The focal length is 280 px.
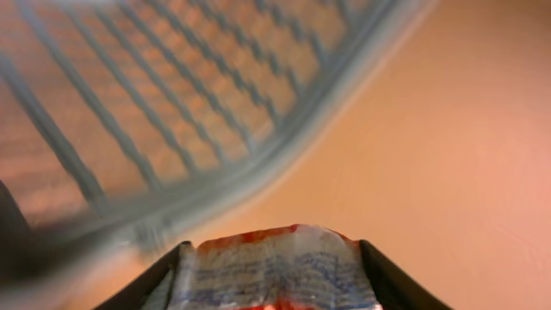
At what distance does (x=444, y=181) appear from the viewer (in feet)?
0.865

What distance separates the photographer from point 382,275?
0.230ft

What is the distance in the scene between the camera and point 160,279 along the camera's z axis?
0.069m

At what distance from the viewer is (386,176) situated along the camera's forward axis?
267 millimetres

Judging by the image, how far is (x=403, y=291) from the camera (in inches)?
2.40

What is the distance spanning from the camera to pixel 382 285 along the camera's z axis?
0.069 metres

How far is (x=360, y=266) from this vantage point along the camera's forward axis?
7.9 centimetres

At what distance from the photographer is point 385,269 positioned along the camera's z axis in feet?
0.232
